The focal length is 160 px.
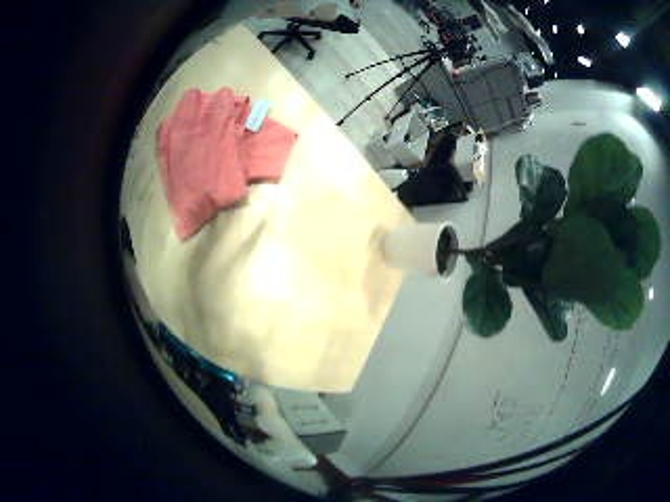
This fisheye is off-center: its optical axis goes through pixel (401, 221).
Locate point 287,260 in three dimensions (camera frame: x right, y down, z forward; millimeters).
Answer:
(-274, 95, 319)

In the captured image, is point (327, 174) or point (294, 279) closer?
point (294, 279)

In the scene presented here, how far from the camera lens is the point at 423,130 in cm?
140.6

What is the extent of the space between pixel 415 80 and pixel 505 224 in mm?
1321

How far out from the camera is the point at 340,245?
1.403ft

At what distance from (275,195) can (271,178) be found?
0.133 ft

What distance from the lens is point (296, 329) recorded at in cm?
30.8

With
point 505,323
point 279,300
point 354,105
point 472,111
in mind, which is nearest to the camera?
point 505,323

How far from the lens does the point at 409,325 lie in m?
0.88

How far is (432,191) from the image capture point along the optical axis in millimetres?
1379

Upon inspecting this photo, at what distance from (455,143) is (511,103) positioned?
0.87 m

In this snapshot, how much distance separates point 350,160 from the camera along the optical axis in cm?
45.4

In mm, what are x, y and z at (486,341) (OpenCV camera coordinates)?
(437, 625, 616)

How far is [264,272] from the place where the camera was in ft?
0.90

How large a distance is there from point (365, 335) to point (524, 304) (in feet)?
2.59

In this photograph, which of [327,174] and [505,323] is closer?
[505,323]

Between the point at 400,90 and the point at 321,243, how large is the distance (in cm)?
212.7

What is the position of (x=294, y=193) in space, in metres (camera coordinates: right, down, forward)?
(-0.264, -0.067, 0.335)

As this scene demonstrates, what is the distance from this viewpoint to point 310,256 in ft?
1.19

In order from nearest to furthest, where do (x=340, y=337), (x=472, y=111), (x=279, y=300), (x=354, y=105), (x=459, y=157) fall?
(x=279, y=300) → (x=340, y=337) → (x=459, y=157) → (x=354, y=105) → (x=472, y=111)

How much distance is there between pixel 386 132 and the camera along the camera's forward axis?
4.334ft

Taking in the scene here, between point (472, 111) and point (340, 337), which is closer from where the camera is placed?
point (340, 337)

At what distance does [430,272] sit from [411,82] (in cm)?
213.1
